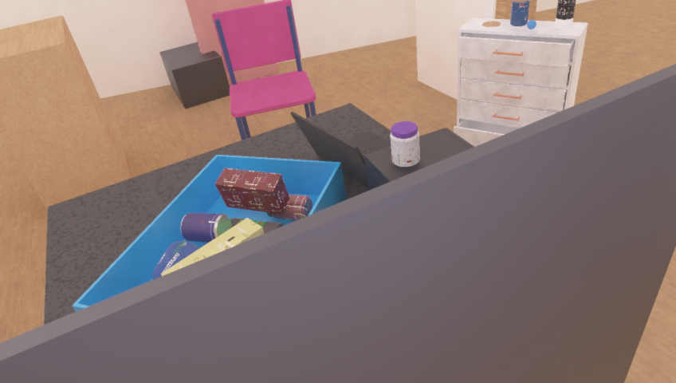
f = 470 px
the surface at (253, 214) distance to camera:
135.7 centimetres
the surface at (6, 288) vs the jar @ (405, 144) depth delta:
110.1 centimetres
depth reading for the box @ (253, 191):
119.7 centimetres
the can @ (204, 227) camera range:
117.2 centimetres
